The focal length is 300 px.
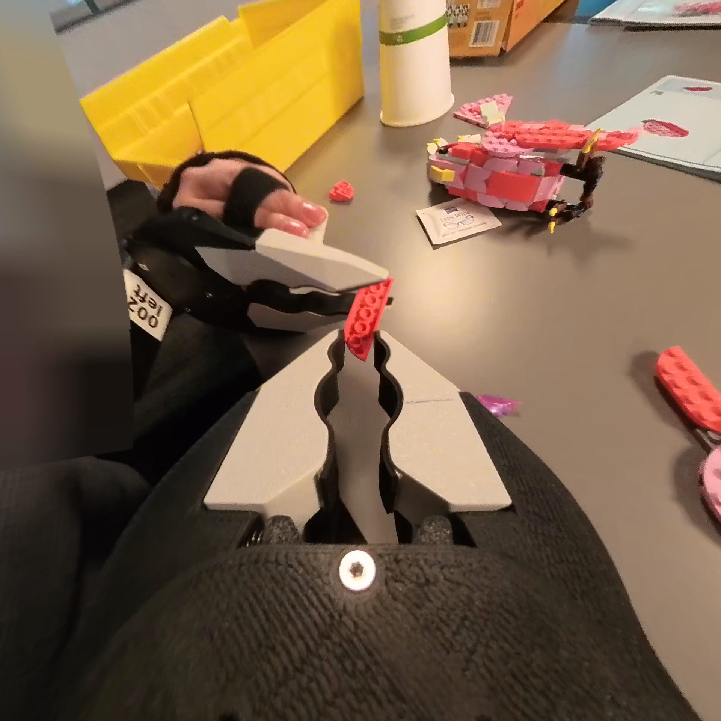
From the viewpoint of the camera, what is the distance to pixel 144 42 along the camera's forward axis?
1.92 metres

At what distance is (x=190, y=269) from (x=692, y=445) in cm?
26.9

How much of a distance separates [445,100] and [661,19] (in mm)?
258

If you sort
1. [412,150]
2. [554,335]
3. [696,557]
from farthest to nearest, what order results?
[412,150] → [554,335] → [696,557]

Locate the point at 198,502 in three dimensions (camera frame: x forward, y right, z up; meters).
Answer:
(0.065, -0.035, -0.030)

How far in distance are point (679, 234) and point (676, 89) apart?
199mm

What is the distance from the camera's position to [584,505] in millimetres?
135

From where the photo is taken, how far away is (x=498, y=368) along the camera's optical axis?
0.583 ft

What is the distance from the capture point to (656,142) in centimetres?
24.4

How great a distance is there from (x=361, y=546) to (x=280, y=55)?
422 mm

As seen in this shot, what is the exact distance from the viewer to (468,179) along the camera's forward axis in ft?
0.80

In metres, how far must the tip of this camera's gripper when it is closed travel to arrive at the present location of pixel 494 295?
0.11

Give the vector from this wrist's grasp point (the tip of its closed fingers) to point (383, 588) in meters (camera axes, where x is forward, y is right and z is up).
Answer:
(-0.105, 0.004, -0.050)

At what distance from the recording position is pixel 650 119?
0.26 meters

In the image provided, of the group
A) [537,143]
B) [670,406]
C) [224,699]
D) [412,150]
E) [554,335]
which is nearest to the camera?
[224,699]

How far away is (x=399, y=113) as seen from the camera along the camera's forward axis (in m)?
0.35

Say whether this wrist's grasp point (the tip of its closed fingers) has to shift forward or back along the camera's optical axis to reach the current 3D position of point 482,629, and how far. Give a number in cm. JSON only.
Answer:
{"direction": "back", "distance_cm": 11.0}

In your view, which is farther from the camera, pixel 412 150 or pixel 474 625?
pixel 412 150

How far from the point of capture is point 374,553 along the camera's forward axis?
0.05 metres

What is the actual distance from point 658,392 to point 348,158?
0.36m

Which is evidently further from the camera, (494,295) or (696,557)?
(494,295)

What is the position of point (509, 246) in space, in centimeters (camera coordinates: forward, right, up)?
(22.5, 11.1, 8.5)

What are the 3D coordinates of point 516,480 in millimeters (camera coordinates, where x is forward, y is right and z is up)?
(68, 35, -27)

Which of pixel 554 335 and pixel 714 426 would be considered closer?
pixel 714 426

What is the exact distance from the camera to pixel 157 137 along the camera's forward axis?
1.305 feet

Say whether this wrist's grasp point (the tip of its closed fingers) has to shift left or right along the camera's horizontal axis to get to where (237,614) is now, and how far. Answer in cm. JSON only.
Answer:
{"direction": "left", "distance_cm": 1.8}

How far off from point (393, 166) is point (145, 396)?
335 millimetres
